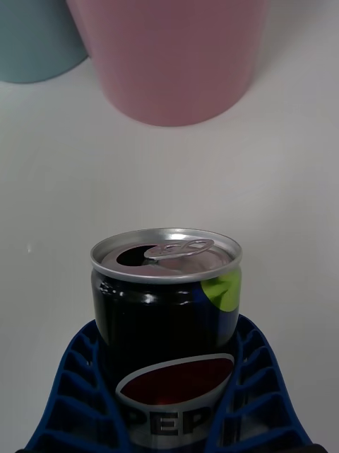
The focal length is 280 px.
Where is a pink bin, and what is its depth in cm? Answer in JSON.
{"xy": [152, 61], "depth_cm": 18.7}
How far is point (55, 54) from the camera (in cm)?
26.0
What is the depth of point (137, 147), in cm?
24.5
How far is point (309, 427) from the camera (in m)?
0.16
